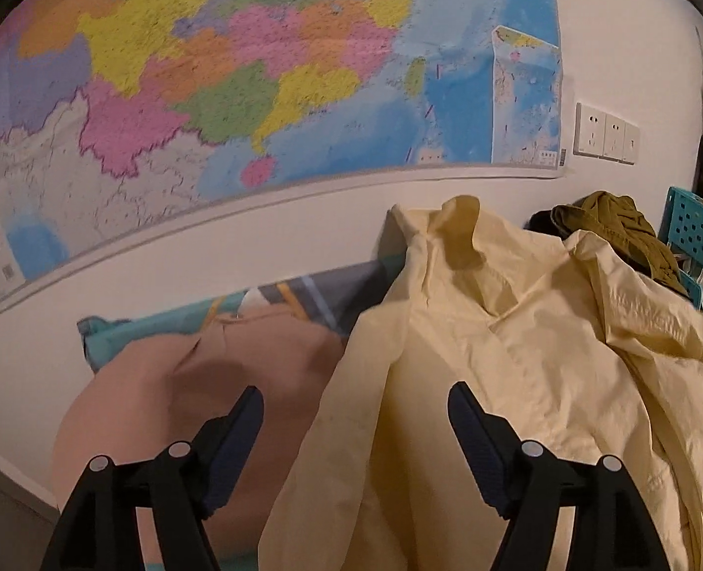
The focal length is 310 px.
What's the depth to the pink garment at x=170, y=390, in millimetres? 222
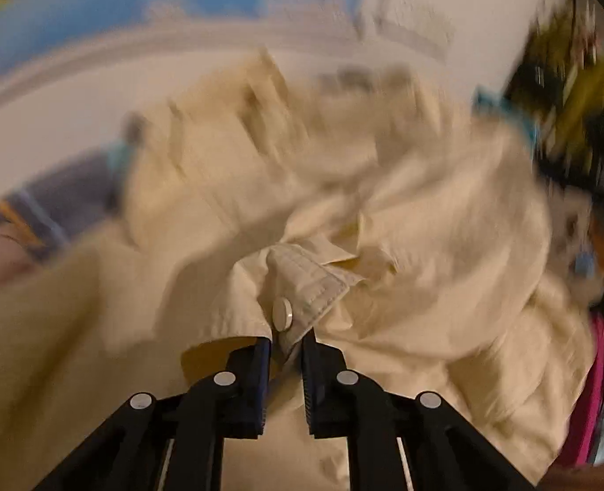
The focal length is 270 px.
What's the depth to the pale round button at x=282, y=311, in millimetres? 108
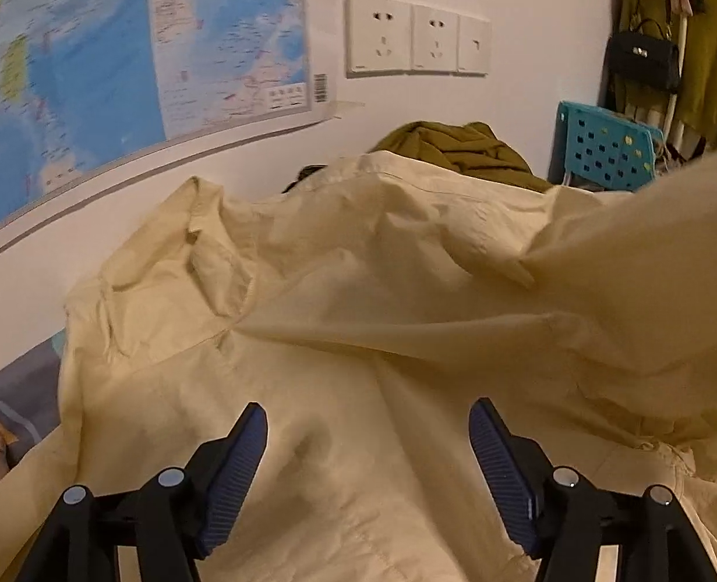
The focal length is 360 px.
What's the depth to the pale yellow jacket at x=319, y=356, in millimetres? 236
